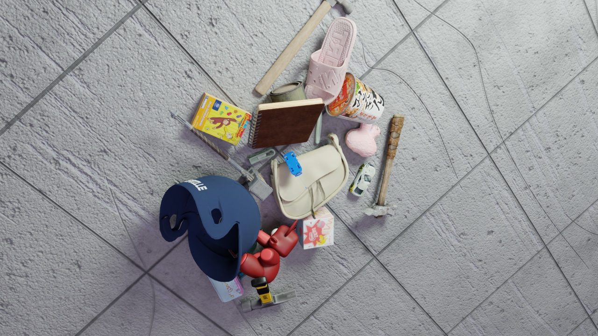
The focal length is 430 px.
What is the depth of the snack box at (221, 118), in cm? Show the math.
Endpoints: (197, 108), (244, 130)
Real size ≈ 13.4 cm
Apparent size = √((244 - 197)² + (130 - 108)²) = 52 px
Distance = focal length · real size / apparent size = 430 · 13.4 / 52 = 110.8 cm
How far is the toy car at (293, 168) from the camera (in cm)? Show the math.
Endpoints: (287, 152), (306, 189)
Real size ≈ 11.1 cm
Apparent size = √((306 - 287)² + (189 - 152)²) = 42 px
Distance = focal length · real size / apparent size = 430 · 11.1 / 42 = 113.6 cm
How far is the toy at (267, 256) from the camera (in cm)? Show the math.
Endpoints: (295, 220), (259, 277)
Real size ≈ 18.8 cm
Apparent size = √((295 - 259)² + (277 - 220)²) = 67 px
Distance = focal length · real size / apparent size = 430 · 18.8 / 67 = 120.7 cm
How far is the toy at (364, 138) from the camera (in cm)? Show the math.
Endpoints: (345, 134), (379, 134)
Real size ≈ 9.6 cm
Apparent size = 379 - 345 = 34 px
Distance = focal length · real size / apparent size = 430 · 9.6 / 34 = 121.4 cm
